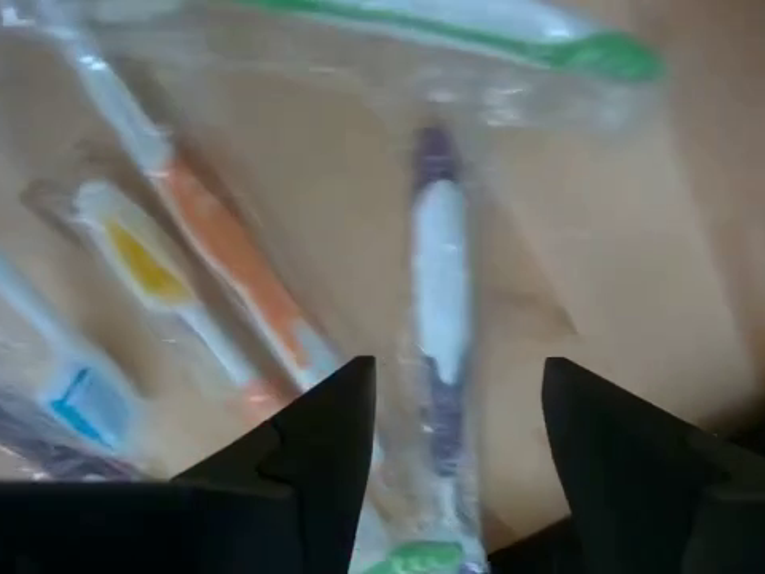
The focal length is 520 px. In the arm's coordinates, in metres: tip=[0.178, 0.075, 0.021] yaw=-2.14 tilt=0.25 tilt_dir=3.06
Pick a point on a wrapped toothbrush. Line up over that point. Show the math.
Wrapped toothbrush: at (440, 303)
Where the gripper would land: (435, 287)
Offset right in the picture ~ 0.001 m
Offset up in the picture ~ -0.005 m
Picture right, in the arm's axes = (cos(yaw), sin(yaw)) = (cos(-2.14), sin(-2.14)) = (-0.539, -0.842)
Picture up, in the arm's axes = (-sin(yaw), cos(yaw)) = (0.842, -0.539)
Move = offset right * picture right + offset up * picture up = 0.001 * (-0.539, -0.842) + (-0.005) * (0.842, -0.539) = (-0.005, 0.002) m
Goal = tip + move = (0.178, 0.075) + (-0.005, 0.002) = (0.173, 0.077) m
Distance to move = sqrt((-0.005)**2 + 0.002**2) = 0.005 m
Lined up before moving (within 0.02 m)? 0.005 < 0.02, so yes
